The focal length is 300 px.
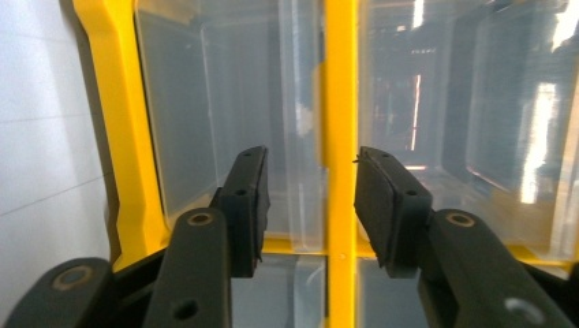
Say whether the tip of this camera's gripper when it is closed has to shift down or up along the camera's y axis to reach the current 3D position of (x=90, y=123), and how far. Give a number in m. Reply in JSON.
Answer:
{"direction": "up", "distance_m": 0.025}

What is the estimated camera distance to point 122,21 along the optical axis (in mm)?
124

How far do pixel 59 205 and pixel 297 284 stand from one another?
0.108m

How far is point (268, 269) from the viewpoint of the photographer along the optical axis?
142 mm

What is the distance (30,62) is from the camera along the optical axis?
0.112m

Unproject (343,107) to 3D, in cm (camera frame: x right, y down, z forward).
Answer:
(2.1, -2.2, 11.6)

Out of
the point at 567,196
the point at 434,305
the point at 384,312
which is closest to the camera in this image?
the point at 434,305

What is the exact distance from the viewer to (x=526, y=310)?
48 millimetres

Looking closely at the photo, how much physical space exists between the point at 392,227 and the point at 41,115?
13.5 cm

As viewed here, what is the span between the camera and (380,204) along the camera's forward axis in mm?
87

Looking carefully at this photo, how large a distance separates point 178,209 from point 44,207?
0.175ft

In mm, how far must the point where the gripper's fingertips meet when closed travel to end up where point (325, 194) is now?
19

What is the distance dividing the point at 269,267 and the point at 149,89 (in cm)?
9.9

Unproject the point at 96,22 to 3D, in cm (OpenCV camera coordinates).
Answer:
(-7.9, -5.8, 12.1)

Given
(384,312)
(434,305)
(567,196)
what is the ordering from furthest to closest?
(384,312), (567,196), (434,305)

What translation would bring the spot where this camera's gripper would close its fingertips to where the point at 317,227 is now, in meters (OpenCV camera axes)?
(0.004, 0.022, 0.018)

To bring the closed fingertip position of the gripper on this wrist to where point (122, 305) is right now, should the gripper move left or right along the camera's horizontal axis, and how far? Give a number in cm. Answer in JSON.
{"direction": "left", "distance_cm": 4.2}

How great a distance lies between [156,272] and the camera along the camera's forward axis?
68mm

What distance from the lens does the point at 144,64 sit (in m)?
0.131

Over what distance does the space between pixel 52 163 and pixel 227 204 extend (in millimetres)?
92

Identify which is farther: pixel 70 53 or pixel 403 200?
pixel 70 53

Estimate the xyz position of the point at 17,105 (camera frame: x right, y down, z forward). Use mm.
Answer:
(-99, -21, 107)

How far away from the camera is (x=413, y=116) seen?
0.222 meters

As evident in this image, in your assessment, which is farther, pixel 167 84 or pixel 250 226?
pixel 167 84

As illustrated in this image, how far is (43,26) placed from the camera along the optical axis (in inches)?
4.59

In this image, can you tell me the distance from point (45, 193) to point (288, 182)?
9.7 cm
